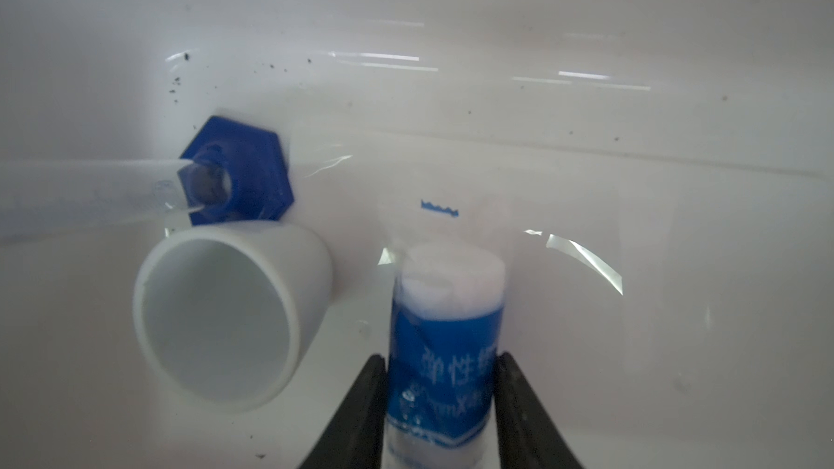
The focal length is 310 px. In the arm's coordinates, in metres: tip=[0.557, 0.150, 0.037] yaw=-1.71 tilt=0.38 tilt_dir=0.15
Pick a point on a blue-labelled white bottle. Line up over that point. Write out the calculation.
Blue-labelled white bottle: at (450, 422)
Where the gripper would land: (433, 372)
Gap right in the image ≈ 0.006 m
Gap up in the image ≈ -0.001 m
Image right, in the arm's axes = (cos(yaw), sin(yaw)) = (cos(-1.71), sin(-1.71)) = (-0.139, -0.990)
Image up, in the arm's axes = (-sin(yaw), cos(yaw)) = (0.990, -0.139)
Move = gap right × image right + gap up × image up = 0.006 × (-0.139, -0.990) + (-0.001) × (0.990, -0.139) = (-0.002, -0.006) m
New position = tip + move = (0.557, 0.150) + (-0.002, -0.006) = (0.555, 0.144) m
Length of the move = √((-0.002)² + (-0.006)²) = 0.006 m
Lined up before moving (within 0.02 m)? 0.006 < 0.02, so yes
